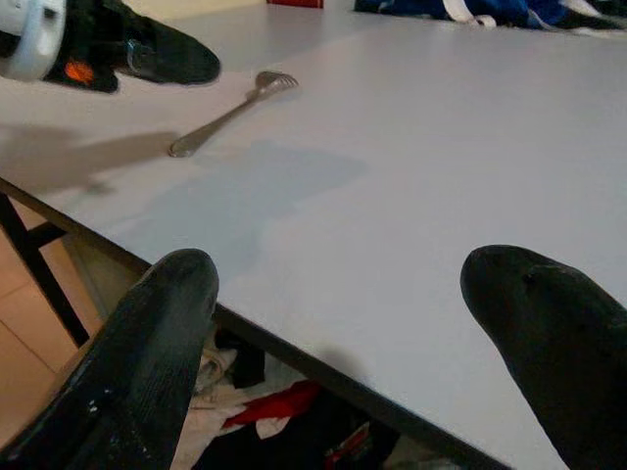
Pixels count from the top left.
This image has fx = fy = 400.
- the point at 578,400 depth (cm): 6.6
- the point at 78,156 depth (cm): 30.4
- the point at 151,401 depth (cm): 6.5
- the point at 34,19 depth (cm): 17.3
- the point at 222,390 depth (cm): 66.6
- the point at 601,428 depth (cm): 6.3
